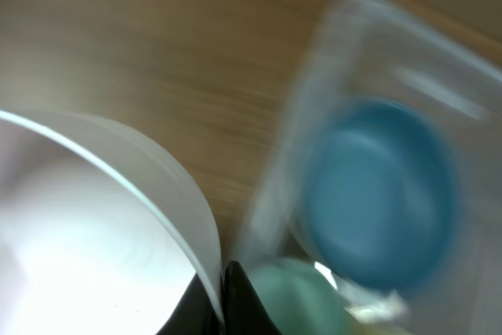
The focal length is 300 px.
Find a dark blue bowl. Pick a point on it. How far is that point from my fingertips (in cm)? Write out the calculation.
Where the fingertips would meet: pixel (220, 275), depth ≈ 9.5 cm
Dark blue bowl: pixel (381, 191), depth ≈ 36.3 cm
Forward = object depth - fingertip depth = 36.3 - 9.5 = 26.8 cm
Right of the fingertips ≈ 19.2 cm
Down from the fingertips ≈ -0.6 cm
Distance = sqrt(forward^2 + right^2 + down^2) = sqrt(26.8^2 + 19.2^2 + (-0.6)^2) = 33.0 cm
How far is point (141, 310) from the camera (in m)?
0.124
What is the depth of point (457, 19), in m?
0.403
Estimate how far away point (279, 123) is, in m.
0.348
